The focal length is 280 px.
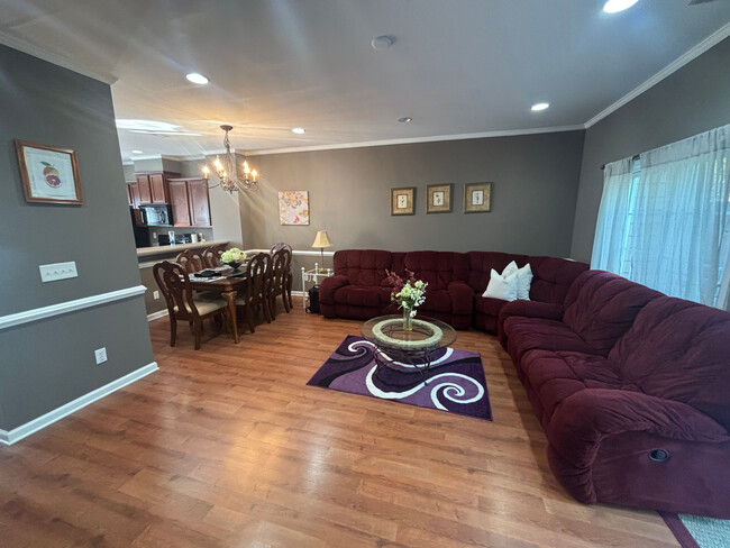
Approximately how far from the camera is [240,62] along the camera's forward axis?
2.07 m

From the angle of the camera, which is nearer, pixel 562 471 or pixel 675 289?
pixel 562 471

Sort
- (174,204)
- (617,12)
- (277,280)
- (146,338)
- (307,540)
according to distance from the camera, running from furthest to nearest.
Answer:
(174,204) → (277,280) → (146,338) → (617,12) → (307,540)

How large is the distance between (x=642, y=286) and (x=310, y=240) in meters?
4.47

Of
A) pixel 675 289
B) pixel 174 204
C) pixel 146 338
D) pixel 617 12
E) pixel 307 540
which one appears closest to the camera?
pixel 307 540

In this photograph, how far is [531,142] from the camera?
12.9ft

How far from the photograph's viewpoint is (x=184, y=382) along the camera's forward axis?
262 centimetres

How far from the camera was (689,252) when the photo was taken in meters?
2.00

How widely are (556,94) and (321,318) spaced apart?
3859mm

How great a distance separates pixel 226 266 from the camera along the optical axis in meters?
4.34

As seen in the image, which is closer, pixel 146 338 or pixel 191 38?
pixel 191 38

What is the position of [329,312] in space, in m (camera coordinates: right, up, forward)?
(-0.53, -0.59, 4.17)

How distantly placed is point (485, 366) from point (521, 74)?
8.76 ft

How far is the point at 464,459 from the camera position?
177cm

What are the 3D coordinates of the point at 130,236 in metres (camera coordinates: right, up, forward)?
(-2.17, 0.35, 2.56)

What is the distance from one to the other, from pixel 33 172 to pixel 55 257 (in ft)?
1.98

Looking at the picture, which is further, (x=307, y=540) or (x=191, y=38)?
(x=191, y=38)

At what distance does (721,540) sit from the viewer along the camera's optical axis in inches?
50.8

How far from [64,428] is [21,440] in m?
0.21

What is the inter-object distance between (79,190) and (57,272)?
0.65m

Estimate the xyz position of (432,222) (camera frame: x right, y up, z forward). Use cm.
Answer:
(112, 84, 453)

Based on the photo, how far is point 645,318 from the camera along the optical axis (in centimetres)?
195

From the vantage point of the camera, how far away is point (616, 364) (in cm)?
203
